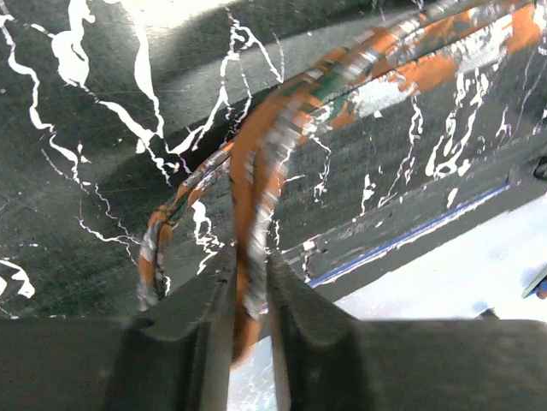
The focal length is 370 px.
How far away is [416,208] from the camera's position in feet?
1.16

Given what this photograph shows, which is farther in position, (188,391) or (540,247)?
(540,247)

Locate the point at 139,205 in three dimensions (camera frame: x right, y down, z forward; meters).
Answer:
(-0.074, 0.000, 0.201)

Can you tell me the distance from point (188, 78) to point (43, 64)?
5.9 cm

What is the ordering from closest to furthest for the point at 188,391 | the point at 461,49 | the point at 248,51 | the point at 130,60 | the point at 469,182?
the point at 188,391 → the point at 130,60 → the point at 248,51 → the point at 461,49 → the point at 469,182

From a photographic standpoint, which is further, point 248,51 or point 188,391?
point 248,51

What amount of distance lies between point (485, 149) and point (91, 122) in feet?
1.07

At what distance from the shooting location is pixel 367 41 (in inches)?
7.86

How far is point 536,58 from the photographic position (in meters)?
0.29

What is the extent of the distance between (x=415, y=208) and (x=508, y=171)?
4.93 inches

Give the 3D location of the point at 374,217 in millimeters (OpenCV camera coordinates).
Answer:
(88, 11, 328)

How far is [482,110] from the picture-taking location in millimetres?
298

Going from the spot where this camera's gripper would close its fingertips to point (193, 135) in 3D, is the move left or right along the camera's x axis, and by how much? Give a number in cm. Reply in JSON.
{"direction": "left", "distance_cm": 3.2}

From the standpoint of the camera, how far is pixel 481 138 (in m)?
0.32

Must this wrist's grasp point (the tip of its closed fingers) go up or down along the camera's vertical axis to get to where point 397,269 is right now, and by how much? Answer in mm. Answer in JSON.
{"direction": "down", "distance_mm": 53}

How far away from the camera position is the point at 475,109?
292mm

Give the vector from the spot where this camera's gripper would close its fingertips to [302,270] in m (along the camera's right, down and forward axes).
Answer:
(0.036, 0.039, 0.183)

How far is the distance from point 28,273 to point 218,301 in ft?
0.53

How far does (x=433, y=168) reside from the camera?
0.32 metres

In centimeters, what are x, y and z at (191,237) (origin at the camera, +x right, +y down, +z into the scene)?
(-5.3, 2.1, 23.6)

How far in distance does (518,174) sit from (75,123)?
0.43 m

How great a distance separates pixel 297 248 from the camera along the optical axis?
30.3 cm

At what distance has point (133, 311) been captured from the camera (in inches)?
10.04

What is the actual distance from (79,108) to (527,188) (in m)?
0.48

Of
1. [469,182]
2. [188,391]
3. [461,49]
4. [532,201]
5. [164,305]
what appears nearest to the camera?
[188,391]

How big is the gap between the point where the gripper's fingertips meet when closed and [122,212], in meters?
0.09
